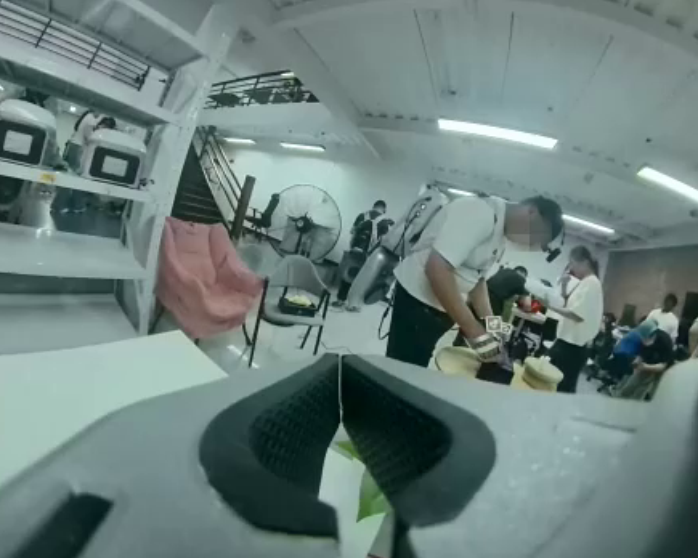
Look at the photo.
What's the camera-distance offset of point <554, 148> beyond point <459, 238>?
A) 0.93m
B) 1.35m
B
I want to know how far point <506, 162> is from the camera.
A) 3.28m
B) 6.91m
A
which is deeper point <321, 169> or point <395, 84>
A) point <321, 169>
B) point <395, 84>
A
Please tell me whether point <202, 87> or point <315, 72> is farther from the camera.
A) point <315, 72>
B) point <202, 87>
A
